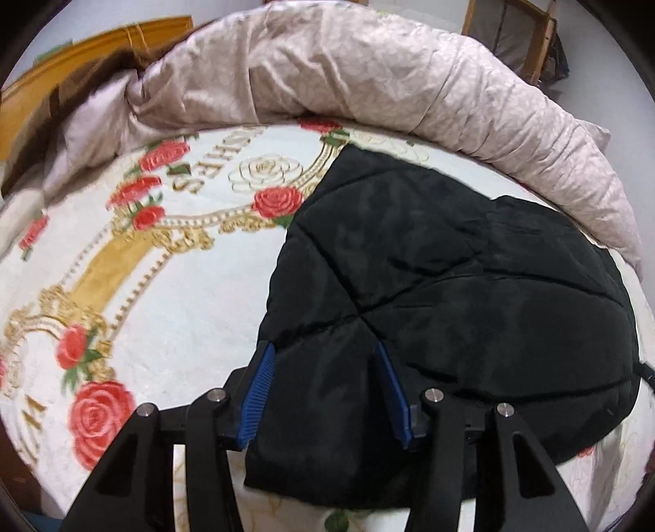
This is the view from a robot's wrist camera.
Question: Find a rolled beige quilt. Give the pixel, then the depth in centimetres.
Answer: x=368, y=73, 35.4 centimetres

Question: Depth estimate for the surface at x=159, y=386, please.
Answer: 15.0 centimetres

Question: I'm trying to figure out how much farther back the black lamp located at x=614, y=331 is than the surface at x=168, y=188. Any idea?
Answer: I can't see the black lamp here.

